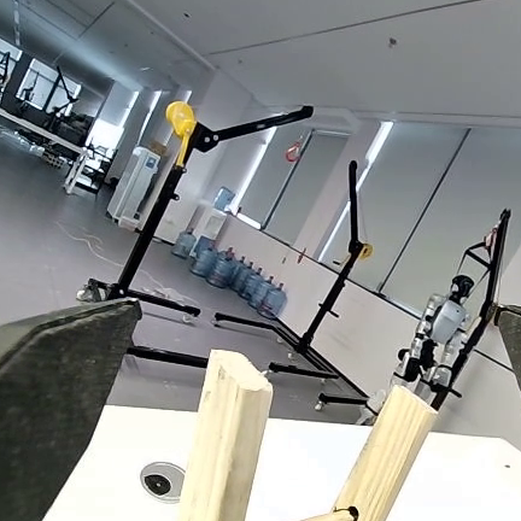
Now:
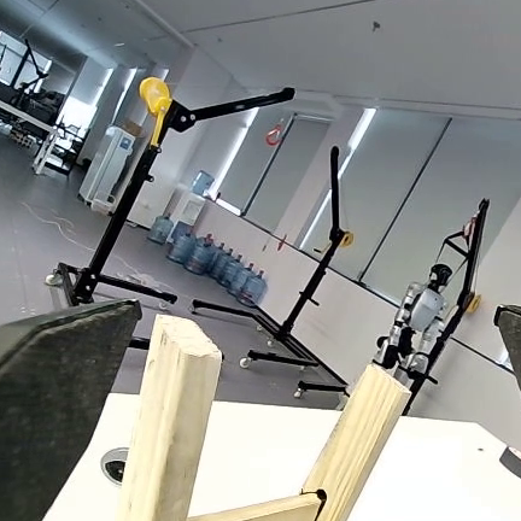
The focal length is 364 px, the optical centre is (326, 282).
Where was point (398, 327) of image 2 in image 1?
[419, 339]
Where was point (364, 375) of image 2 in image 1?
[392, 395]
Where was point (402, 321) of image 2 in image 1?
[423, 333]
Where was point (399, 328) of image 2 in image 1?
[421, 340]
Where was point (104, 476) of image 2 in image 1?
[144, 490]
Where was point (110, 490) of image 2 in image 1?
[153, 504]
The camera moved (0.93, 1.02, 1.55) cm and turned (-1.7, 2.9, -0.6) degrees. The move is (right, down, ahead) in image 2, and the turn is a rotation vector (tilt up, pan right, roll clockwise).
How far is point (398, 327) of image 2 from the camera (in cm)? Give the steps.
Same point in image 1: (419, 339)
Lens distortion: small
Without the rotation = (419, 339) rotated by (1.7, -2.9, 0.6) degrees = (399, 328)
Parallax in x = 399 − 398 = 1 px, too small to triangulate
Depth ≈ 181.9 cm
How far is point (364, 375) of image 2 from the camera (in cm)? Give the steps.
Same point in image 1: (392, 395)
Lens distortion: small
Without the rotation = (392, 395) rotated by (1.7, -2.9, 0.6) degrees = (372, 383)
Parallax in x = 372 − 364 = 8 px, too small to triangulate
Depth ≈ 24.9 cm
